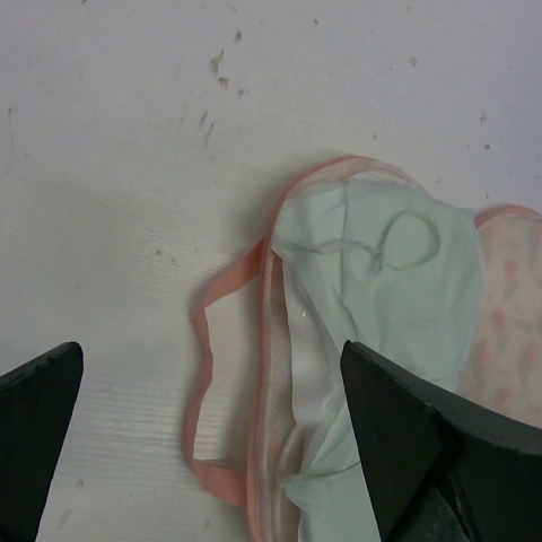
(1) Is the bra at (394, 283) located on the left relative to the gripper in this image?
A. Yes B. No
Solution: B
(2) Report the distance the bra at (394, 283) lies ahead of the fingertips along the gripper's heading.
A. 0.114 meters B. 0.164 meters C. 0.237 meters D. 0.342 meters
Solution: A
